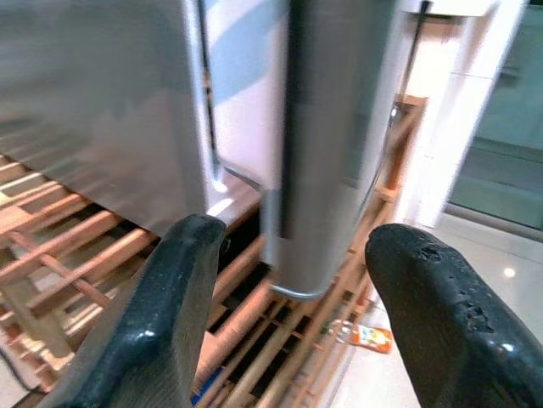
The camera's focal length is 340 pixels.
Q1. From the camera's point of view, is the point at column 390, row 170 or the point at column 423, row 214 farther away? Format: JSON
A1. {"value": "point at column 423, row 214"}

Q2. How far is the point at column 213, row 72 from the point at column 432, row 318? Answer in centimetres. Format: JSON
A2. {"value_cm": 16.5}

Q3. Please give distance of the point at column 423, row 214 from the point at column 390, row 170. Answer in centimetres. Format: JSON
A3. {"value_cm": 60.2}

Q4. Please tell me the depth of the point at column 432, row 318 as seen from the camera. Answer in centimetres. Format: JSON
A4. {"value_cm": 6.8}

